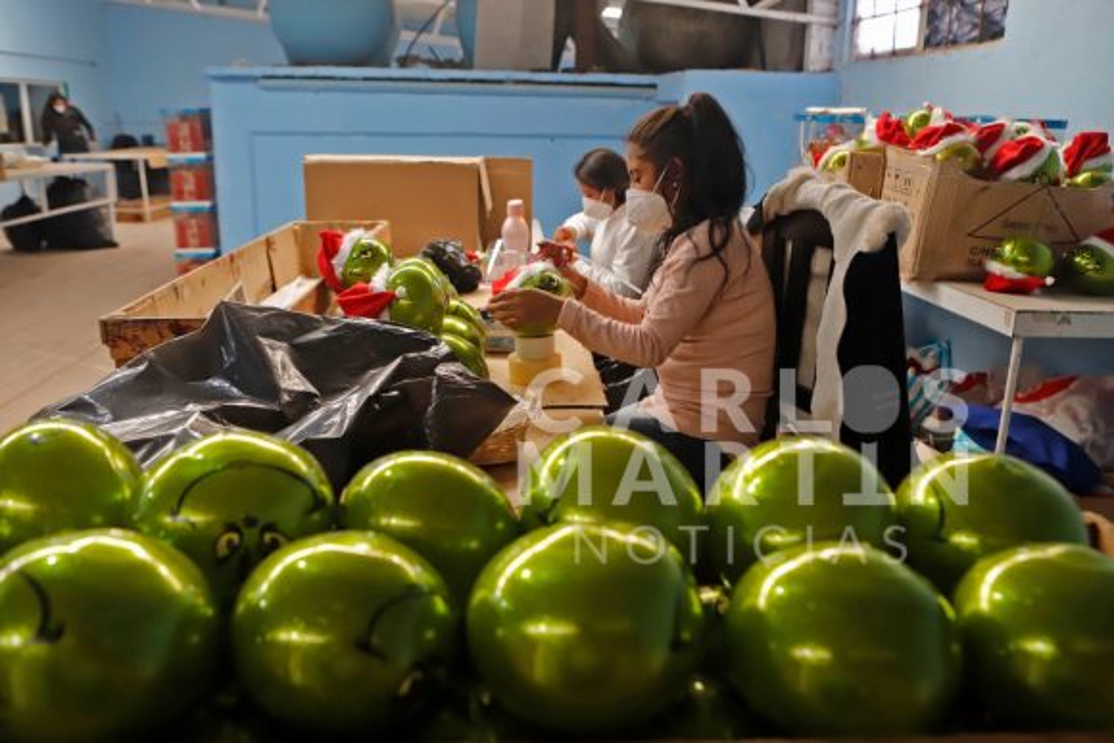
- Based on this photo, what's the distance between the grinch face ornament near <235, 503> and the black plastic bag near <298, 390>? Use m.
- 0.59 metres
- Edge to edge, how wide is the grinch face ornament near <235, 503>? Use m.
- 0.14 metres
